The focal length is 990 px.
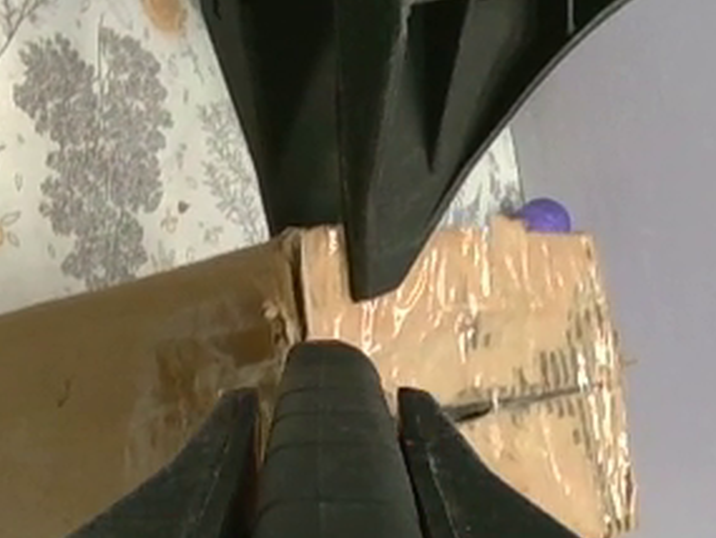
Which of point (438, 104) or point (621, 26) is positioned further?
point (621, 26)

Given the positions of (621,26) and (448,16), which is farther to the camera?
(621,26)

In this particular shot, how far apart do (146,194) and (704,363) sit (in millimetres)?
460

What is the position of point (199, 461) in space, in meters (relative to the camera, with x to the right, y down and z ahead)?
(-0.018, 0.022, 0.110)

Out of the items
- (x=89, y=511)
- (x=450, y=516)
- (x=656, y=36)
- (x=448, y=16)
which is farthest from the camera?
(x=656, y=36)

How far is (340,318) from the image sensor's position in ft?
0.794

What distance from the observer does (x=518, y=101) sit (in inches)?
9.98

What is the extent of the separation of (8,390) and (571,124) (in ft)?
1.930

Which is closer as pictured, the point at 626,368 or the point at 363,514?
the point at 363,514

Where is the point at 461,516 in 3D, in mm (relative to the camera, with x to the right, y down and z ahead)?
(10, 24, 94)

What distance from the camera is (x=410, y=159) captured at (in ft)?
0.792

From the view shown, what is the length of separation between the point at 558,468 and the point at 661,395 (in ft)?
1.631

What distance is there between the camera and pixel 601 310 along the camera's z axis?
342mm

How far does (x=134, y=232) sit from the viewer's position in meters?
0.471

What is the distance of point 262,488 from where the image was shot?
0.367 feet

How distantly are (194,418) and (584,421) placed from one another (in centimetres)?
13.2

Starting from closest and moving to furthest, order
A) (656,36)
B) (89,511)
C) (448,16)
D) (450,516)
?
(450,516) < (448,16) < (89,511) < (656,36)

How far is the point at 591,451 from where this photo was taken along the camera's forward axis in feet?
1.029

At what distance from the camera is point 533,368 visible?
30.3 cm

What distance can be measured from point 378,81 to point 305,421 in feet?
0.363

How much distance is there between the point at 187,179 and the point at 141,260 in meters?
0.055

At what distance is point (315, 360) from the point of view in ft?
0.524

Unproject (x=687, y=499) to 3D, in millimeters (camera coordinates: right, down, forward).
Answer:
(252, 176, 756)
